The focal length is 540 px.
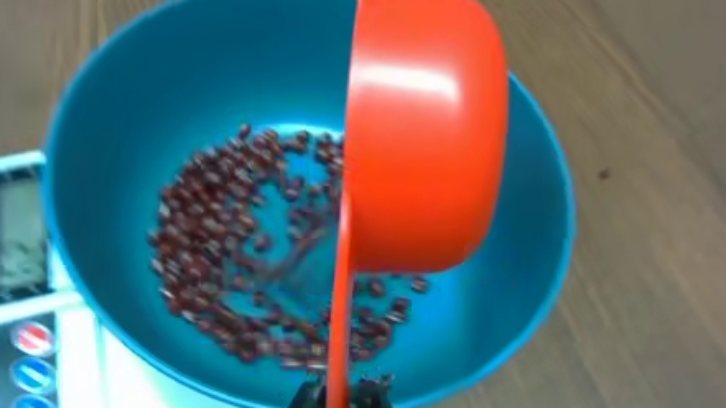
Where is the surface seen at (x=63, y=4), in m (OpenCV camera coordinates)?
(-0.183, -0.122, 0.323)

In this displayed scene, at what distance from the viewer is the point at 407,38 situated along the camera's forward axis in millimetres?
96

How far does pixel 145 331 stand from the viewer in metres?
0.172

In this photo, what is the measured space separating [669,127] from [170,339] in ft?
1.166

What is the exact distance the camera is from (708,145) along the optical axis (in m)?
0.364

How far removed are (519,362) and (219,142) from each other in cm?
17.5

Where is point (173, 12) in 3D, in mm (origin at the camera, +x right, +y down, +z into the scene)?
(-69, -70, 194)

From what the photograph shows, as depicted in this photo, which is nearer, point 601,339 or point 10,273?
point 10,273

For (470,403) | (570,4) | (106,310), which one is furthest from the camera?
(570,4)

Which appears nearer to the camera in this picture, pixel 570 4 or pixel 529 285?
pixel 529 285

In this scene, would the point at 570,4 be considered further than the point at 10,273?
Yes

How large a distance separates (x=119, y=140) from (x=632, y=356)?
260 mm

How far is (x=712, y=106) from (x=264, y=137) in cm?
30.3

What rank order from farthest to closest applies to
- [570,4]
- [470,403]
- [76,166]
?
[570,4]
[470,403]
[76,166]

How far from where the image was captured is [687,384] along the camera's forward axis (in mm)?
270

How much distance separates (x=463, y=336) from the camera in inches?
7.50

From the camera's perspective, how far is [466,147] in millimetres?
94

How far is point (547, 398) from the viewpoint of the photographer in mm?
250

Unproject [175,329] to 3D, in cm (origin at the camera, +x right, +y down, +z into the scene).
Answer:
(-6.7, 4.5, 18.8)

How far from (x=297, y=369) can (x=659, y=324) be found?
0.673 ft

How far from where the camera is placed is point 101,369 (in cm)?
19.7

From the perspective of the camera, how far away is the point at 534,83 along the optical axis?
37.3cm
